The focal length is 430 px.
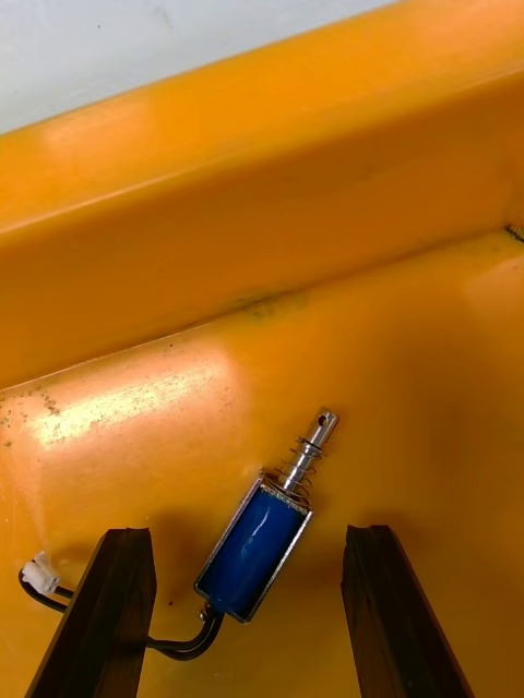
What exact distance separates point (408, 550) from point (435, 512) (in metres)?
0.012

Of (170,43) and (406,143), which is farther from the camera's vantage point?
(170,43)

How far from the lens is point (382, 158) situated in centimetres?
6.4

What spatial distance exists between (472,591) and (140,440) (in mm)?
93

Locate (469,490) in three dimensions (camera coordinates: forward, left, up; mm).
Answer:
(109, -56, -39)

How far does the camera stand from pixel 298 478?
107mm

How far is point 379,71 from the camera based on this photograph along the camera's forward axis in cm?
5.4

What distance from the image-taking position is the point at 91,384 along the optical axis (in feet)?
0.392

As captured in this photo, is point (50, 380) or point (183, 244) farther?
point (50, 380)

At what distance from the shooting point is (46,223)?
5.5 centimetres

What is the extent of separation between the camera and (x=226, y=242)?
7.6cm

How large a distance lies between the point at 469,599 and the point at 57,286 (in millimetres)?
119

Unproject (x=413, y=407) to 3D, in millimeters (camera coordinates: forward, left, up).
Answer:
(113, -43, -18)

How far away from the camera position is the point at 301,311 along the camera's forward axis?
118mm

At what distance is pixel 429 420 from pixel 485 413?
14 millimetres

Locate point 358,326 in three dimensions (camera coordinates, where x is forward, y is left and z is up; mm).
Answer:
(116, -29, 3)

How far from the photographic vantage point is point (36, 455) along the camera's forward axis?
0.387 feet

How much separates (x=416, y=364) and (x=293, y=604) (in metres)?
0.070

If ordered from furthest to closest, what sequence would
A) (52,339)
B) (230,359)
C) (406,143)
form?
(230,359), (52,339), (406,143)

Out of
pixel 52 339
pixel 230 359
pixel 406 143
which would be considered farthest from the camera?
pixel 230 359

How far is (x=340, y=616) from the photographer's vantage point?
10.7cm

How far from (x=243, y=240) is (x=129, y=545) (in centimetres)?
7.0

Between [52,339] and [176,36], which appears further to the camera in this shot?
[176,36]
